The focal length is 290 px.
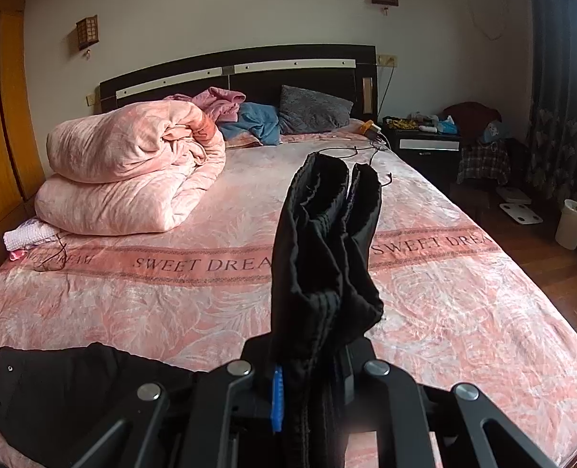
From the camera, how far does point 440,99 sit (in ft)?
5.904

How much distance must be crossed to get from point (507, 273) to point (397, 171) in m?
0.655

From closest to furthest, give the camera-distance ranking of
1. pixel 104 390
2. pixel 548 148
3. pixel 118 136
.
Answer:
pixel 104 390 < pixel 118 136 < pixel 548 148

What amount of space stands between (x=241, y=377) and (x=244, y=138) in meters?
1.517

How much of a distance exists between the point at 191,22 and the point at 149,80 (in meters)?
0.484

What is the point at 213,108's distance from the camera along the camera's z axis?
1.485 metres

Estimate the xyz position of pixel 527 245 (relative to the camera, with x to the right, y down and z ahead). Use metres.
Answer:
(1.421, 0.061, 1.319)

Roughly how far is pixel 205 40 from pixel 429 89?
63.05 inches

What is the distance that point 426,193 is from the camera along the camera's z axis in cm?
92.3

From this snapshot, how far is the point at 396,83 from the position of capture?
5.751ft

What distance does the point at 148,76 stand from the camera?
63.72 inches

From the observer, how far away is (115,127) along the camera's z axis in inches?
27.67

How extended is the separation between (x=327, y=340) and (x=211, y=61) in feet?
6.509

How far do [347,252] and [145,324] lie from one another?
0.523 metres

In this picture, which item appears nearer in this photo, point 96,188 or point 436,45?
point 96,188

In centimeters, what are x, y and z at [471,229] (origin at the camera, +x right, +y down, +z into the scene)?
(51.1, -1.5, 70.9)

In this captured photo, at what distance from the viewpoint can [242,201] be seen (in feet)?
3.017

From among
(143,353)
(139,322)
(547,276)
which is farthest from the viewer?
(547,276)

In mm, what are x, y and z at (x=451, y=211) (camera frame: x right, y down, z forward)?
(505, -74, 809)

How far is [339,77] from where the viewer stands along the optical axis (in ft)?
5.568

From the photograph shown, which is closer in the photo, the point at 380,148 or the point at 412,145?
the point at 380,148

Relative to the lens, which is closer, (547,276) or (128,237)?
(128,237)

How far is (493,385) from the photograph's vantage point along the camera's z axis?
1.049 ft
